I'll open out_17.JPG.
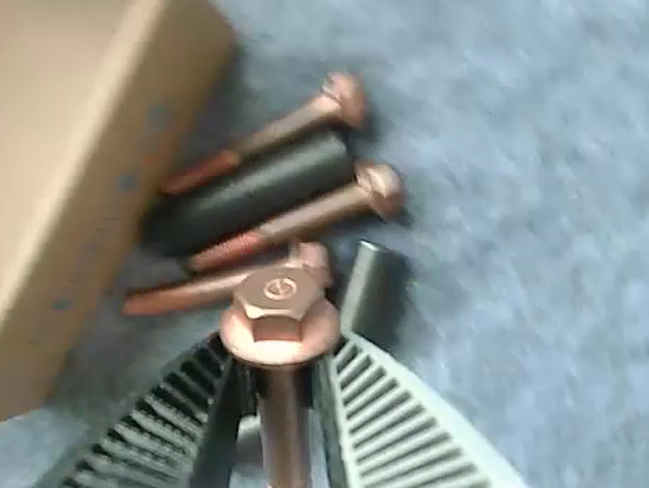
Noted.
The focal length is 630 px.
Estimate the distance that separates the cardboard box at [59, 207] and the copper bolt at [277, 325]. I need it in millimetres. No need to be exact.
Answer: 85
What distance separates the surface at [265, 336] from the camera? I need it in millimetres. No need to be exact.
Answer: 118
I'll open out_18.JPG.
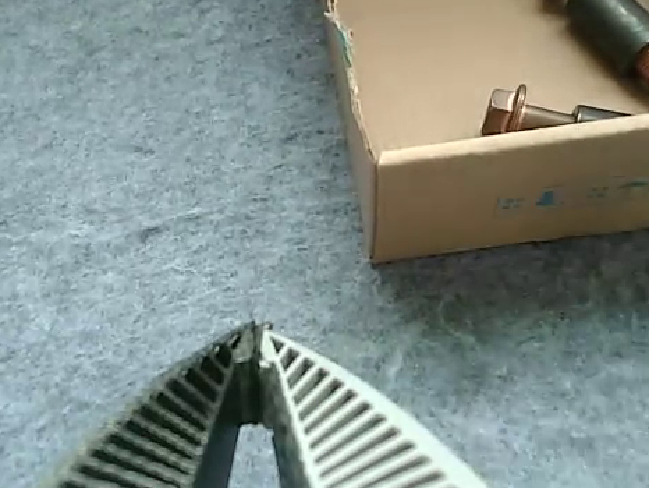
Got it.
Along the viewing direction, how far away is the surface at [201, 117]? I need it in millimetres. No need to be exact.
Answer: 227
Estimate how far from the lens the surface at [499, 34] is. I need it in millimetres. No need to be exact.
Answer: 233
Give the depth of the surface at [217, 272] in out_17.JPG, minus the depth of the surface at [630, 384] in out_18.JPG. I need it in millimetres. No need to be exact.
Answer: 38
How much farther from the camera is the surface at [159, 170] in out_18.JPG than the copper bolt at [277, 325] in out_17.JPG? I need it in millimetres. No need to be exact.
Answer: 100
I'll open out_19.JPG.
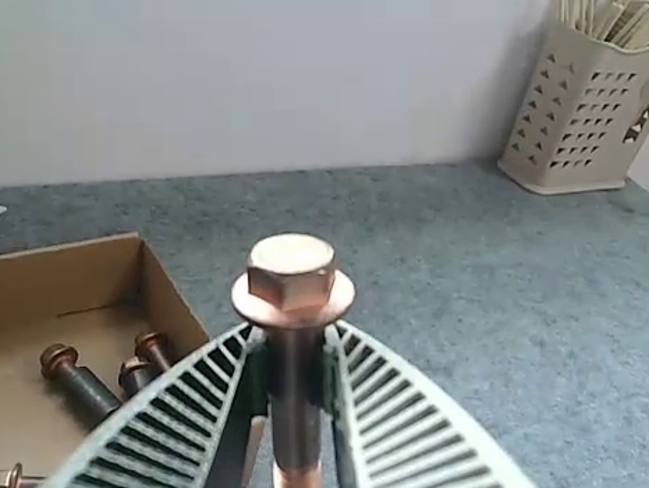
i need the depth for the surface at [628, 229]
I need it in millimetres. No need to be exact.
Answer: 640
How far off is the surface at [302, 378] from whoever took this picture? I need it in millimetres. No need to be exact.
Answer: 120
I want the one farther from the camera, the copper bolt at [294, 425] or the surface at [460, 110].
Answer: surface at [460, 110]
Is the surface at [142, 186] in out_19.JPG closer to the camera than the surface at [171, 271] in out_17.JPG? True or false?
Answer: False
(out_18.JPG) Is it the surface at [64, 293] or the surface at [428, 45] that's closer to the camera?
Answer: surface at [64, 293]
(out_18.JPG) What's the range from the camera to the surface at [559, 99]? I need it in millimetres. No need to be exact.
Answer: 216
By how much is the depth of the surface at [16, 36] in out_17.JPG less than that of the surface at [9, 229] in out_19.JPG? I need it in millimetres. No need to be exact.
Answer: 200
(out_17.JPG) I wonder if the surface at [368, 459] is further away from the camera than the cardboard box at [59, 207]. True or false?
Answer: False
